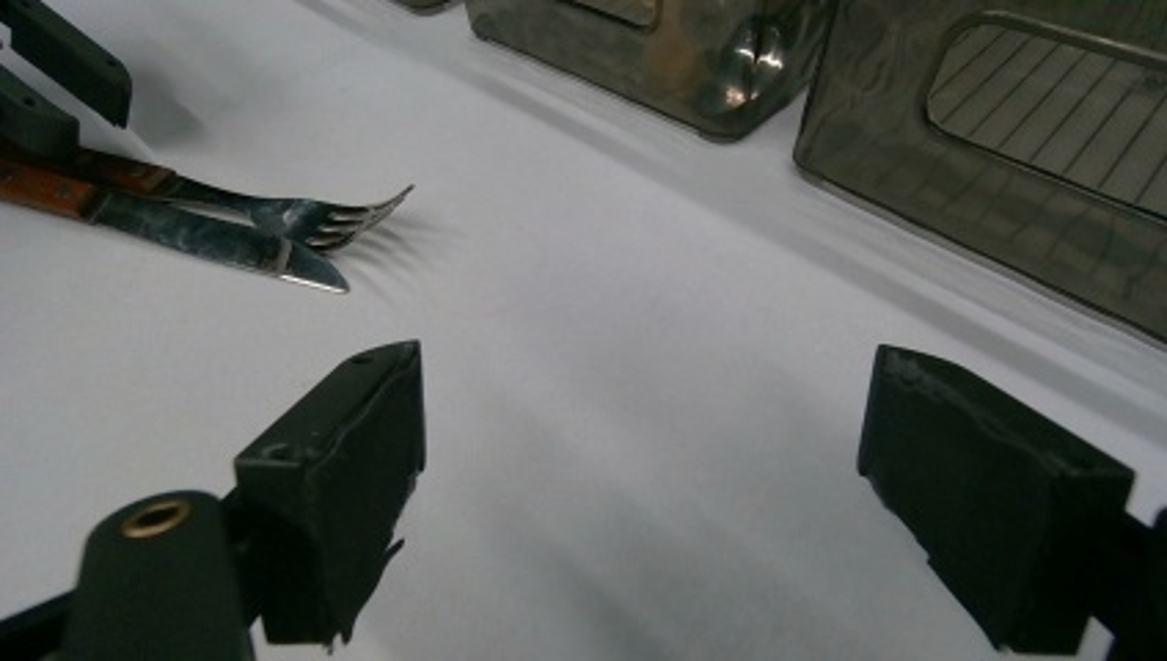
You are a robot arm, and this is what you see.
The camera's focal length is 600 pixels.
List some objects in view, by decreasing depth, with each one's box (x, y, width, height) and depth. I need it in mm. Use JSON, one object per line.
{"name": "gray transparent plastic bin", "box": [795, 0, 372, 342], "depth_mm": 202}
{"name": "silver fork", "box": [39, 149, 374, 104], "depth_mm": 198}
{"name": "gray transparent plastic bin", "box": [465, 0, 363, 140], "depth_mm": 196}
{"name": "knife with wooden handle", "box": [0, 157, 350, 135], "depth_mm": 191}

